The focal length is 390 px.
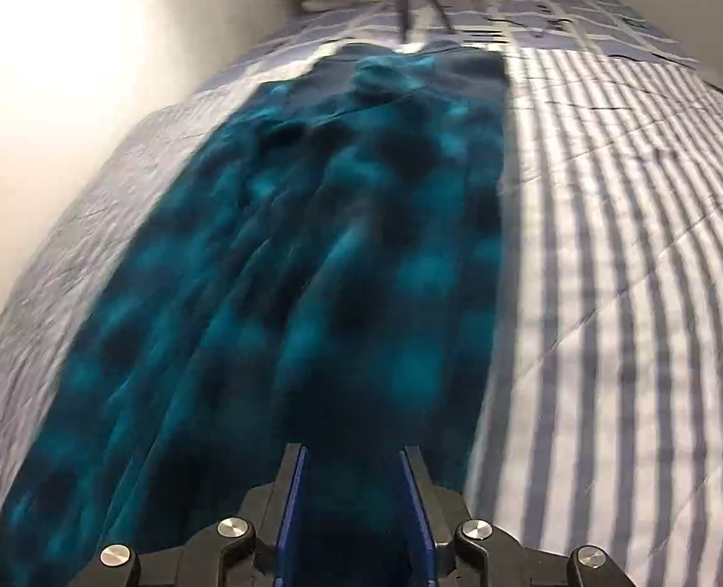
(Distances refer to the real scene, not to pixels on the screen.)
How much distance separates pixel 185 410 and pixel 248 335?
5.0 centimetres

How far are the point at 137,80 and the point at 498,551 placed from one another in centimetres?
87.1

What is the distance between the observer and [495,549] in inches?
2.50

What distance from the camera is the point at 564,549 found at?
0.390ft

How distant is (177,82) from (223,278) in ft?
2.41

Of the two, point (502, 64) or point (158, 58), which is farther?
point (158, 58)

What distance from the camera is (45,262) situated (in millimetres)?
393

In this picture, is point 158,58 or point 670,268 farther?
point 158,58

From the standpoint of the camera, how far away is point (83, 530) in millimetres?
141

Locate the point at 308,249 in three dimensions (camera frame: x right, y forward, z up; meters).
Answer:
(-0.029, 0.215, 0.025)

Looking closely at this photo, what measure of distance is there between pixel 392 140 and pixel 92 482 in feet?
0.91

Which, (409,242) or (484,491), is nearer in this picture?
(484,491)

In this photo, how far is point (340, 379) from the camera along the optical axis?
6.40 inches

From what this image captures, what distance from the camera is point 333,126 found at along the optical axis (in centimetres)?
27.2

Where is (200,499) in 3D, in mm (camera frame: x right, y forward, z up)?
(-71, 144, -89)

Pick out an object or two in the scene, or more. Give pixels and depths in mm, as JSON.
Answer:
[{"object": "bed", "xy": [658, 292], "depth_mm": 177}]

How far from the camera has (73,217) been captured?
44.3 cm

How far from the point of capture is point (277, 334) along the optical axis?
7.46 inches
